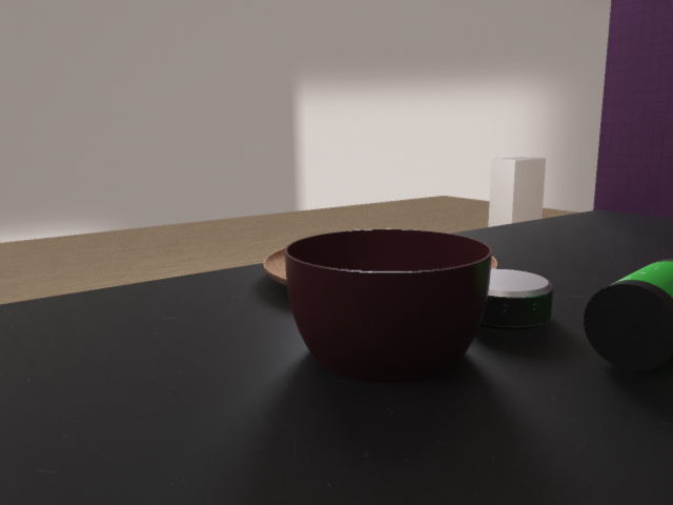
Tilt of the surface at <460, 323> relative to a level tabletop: 79°
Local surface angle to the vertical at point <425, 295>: 2°
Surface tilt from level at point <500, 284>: 0°
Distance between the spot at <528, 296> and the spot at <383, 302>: 17.8 centimeters
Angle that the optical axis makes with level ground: 13°
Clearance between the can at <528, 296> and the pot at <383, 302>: 2.5 centimeters
